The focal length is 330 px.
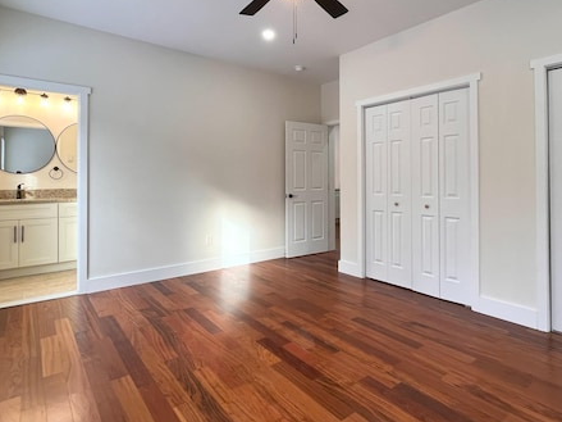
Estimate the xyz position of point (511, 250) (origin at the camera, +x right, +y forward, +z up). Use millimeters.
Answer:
(1958, 2827, -319)

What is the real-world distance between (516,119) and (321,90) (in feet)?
11.0

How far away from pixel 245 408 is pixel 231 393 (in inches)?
6.2

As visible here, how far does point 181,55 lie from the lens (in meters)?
4.02

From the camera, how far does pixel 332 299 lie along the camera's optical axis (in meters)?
3.42

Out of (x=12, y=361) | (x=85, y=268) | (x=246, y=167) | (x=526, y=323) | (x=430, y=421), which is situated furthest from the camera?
(x=246, y=167)

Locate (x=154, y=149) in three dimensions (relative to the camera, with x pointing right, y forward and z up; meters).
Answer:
(-1.53, 3.95, 0.76)

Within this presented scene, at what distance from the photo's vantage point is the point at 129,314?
310 centimetres

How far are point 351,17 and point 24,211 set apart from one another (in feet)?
14.7

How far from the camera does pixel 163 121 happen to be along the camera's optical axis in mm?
3978

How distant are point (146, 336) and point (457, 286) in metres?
2.81

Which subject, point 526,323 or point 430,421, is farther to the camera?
point 526,323

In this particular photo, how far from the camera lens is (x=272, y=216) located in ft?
16.7

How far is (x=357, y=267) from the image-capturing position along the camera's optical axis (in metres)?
4.16

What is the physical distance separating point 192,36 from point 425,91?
8.56ft

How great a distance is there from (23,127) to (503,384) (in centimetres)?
572

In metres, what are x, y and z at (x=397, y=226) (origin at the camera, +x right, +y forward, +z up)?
(1.32, 3.77, -0.15)

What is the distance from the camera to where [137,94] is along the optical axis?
12.4 ft

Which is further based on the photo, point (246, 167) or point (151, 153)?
point (246, 167)

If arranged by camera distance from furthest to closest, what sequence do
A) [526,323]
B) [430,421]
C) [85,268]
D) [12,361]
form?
[85,268] → [526,323] → [12,361] → [430,421]

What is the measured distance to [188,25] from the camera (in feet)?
10.7

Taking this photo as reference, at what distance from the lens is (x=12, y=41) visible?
3.07 metres

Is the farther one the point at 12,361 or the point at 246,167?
the point at 246,167
